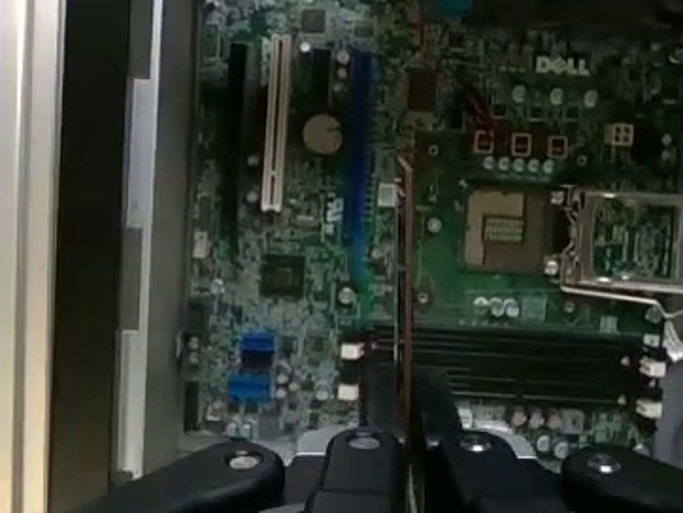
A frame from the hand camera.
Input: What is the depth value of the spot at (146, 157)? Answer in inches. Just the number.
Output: 8.9
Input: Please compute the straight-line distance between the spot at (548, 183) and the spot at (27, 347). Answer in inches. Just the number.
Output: 11.4
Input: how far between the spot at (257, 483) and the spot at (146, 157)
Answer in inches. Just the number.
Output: 5.4
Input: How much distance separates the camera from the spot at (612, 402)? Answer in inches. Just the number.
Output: 15.2
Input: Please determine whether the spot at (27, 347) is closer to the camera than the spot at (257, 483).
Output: Nope
